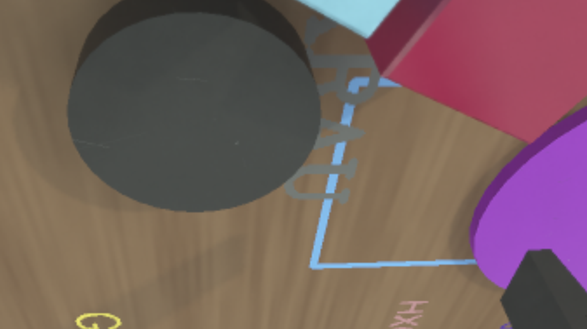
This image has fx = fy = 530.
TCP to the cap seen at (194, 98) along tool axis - 3 cm
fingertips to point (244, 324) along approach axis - 4 cm
